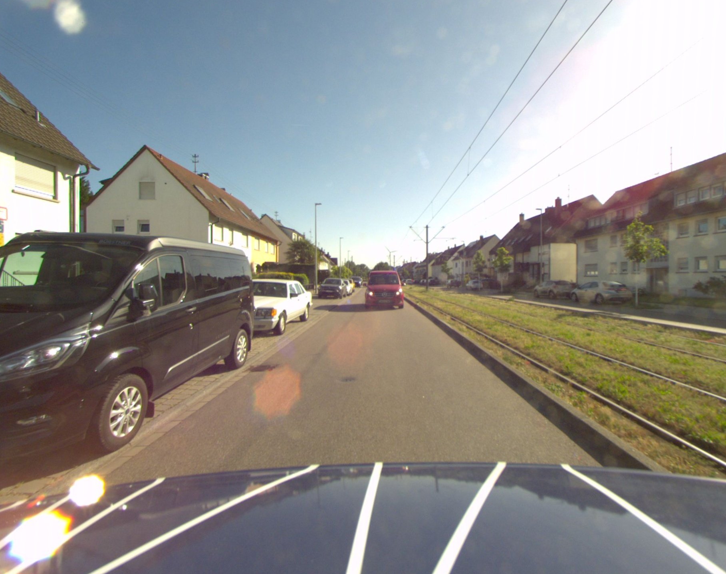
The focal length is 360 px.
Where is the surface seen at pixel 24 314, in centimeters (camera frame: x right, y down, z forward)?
(-286, 23, 322)

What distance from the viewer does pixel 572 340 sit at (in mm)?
9513

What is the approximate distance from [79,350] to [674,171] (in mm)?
43998

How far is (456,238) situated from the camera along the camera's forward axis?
38.3 meters

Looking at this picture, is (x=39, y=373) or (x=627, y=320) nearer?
(x=39, y=373)

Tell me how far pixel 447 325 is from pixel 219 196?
28188mm

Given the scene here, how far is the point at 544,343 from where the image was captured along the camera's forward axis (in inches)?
358

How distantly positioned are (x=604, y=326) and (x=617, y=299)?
10563mm

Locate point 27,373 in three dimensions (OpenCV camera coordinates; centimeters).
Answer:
(-244, 63, 278)

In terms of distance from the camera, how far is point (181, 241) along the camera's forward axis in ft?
87.0

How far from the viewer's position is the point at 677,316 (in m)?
15.4

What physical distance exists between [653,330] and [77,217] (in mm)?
21038

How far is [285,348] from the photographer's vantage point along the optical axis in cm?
901

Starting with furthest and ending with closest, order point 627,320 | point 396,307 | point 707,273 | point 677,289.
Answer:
point 677,289, point 707,273, point 396,307, point 627,320

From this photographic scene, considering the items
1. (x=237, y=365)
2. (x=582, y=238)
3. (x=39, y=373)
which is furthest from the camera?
(x=582, y=238)

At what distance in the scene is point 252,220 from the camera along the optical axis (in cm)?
3811

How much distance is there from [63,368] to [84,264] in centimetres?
131

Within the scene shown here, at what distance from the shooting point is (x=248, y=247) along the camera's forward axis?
34.2 metres

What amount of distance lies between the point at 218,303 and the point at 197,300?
569mm

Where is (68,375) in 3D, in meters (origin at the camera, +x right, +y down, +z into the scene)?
(-2.27, 0.68, 2.93)

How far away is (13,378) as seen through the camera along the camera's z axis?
276cm

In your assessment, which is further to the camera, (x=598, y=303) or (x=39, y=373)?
(x=598, y=303)

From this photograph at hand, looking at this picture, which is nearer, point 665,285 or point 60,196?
point 60,196
